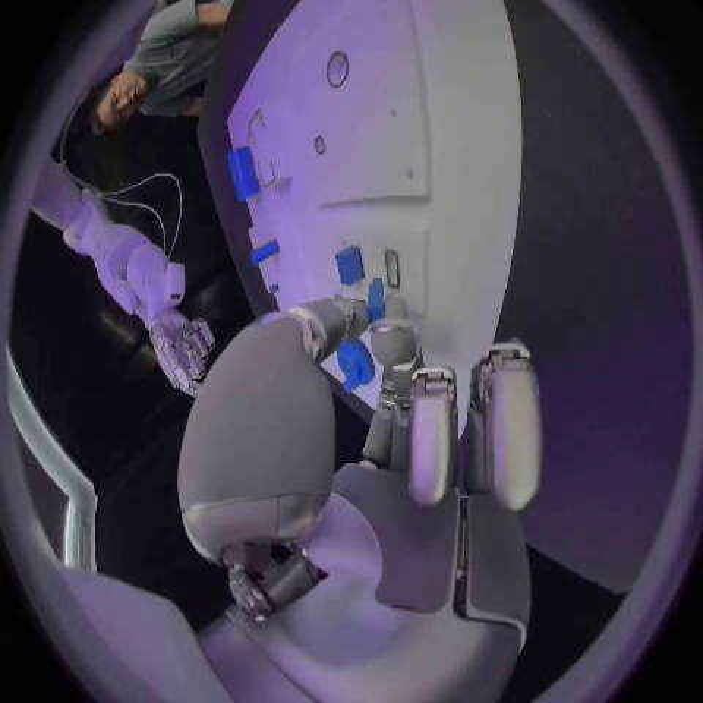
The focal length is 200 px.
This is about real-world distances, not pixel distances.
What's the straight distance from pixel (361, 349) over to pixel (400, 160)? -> 16.2cm
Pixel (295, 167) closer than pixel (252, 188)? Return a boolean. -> True
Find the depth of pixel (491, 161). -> 6.8cm
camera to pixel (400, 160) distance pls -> 9.6cm
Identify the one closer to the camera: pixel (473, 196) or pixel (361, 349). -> Pixel (473, 196)
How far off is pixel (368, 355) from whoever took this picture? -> 23.3cm
